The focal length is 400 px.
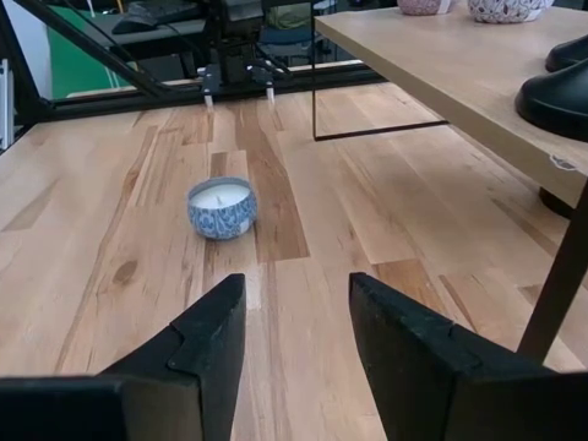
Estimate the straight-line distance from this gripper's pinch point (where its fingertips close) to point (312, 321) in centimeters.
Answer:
17.2

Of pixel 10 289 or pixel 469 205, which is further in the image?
pixel 469 205

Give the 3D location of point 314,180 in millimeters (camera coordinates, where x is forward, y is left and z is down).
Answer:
(436, -21, -43)

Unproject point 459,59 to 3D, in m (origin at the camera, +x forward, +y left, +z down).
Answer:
(0.246, -0.100, -0.097)

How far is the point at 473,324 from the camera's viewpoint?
26.7 cm

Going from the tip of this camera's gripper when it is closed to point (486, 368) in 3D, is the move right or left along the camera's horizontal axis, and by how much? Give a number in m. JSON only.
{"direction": "right", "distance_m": 0.026}

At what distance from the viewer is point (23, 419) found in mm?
34

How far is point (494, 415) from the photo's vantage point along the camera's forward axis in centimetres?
5.2

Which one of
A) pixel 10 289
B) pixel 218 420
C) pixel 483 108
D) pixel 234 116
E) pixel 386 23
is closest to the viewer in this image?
pixel 218 420

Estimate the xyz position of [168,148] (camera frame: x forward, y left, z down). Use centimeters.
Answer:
(53.6, 17.3, -9.8)

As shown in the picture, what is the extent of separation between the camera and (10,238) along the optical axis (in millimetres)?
376

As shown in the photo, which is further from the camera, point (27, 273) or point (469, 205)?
point (469, 205)

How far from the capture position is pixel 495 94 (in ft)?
0.619

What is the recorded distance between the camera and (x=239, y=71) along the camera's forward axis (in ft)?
2.228

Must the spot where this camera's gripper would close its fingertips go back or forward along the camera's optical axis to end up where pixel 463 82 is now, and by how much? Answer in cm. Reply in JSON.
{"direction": "forward", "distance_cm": 9.7}

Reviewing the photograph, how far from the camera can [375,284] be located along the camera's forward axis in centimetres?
9.8

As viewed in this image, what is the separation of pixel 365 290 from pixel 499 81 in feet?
0.535

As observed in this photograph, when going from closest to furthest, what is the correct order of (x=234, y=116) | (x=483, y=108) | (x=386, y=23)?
(x=483, y=108) → (x=386, y=23) → (x=234, y=116)

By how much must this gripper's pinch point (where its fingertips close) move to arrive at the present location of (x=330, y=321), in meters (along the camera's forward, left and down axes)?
(0.164, -0.021, 0.050)

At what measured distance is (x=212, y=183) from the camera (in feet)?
1.213

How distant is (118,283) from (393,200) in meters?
0.264

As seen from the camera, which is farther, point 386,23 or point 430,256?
point 386,23

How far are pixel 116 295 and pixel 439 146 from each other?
394mm

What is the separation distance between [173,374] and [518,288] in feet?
0.967

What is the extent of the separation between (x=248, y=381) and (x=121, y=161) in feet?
1.251

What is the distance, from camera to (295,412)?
220mm

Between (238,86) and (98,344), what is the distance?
0.535 meters
